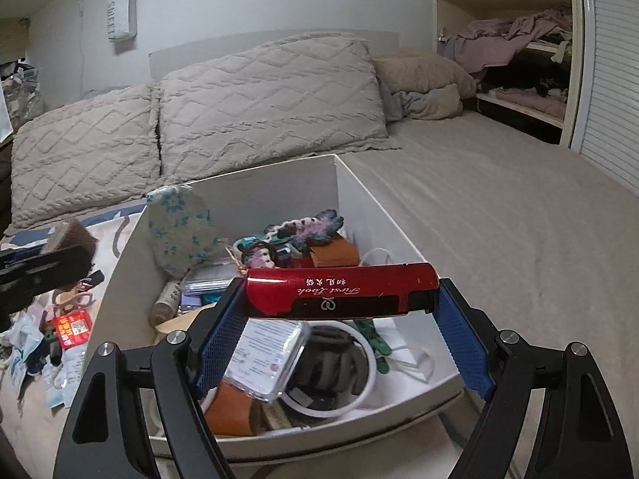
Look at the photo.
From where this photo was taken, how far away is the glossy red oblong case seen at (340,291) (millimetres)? 104 millimetres
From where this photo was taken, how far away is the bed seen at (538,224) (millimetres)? 402 millimetres
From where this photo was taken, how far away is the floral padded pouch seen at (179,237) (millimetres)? 283 millimetres
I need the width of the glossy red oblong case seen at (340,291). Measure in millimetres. 21 millimetres
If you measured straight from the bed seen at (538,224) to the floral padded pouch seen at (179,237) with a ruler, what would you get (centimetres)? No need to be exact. 56 centimetres
